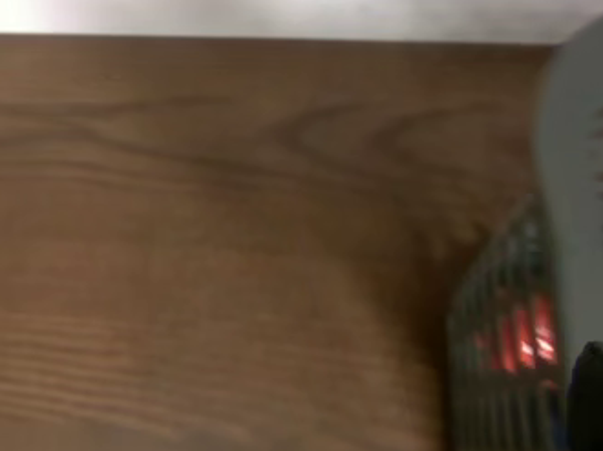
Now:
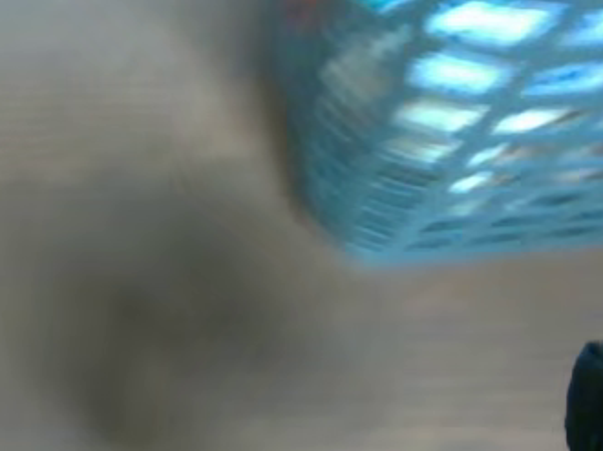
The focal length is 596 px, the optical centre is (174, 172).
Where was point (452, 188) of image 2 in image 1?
out of view
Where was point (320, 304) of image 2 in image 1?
out of view
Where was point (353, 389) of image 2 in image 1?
out of view
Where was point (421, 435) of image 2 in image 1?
out of view
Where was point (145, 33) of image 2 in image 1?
[325, 278]
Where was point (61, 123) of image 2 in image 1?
[240, 377]
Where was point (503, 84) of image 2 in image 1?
out of view
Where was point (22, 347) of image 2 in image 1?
out of view
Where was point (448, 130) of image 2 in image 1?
out of view
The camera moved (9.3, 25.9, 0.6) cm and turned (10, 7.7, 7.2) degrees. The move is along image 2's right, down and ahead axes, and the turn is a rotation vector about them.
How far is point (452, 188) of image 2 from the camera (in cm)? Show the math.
Match in image 1: out of view, so can't triangulate
Depth ≈ 23.4 cm
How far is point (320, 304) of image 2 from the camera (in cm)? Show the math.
Match in image 1: out of view, so can't triangulate
Depth ≈ 33.2 cm
